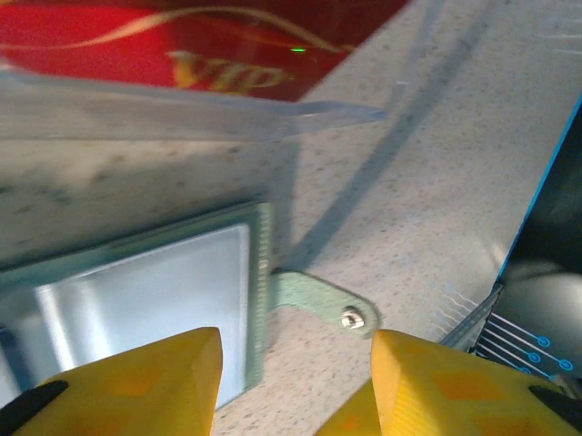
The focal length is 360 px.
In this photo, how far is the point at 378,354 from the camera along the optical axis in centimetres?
8.7

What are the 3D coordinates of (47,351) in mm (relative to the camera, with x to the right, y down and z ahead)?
(-65, 36, 94)

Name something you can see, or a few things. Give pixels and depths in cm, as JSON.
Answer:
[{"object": "red credit card", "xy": [182, 45], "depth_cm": 6.6}]

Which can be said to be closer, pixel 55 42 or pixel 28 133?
pixel 55 42

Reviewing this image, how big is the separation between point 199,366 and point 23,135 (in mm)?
65

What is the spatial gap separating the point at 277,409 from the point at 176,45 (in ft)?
0.71

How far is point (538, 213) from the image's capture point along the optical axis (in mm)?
549

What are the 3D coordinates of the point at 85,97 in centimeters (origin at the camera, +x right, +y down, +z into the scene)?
(-4.9, -2.9, 8.4)

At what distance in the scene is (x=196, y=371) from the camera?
73mm

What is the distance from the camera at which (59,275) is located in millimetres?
91

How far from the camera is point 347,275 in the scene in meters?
0.21

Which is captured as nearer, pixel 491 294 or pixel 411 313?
pixel 411 313

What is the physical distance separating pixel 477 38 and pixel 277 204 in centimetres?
15.9

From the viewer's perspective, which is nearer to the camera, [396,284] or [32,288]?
[32,288]

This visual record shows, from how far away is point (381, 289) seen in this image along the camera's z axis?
25.4 cm

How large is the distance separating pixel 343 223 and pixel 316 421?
181mm

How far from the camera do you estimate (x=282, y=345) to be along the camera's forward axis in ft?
0.63

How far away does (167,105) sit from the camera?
0.10 metres
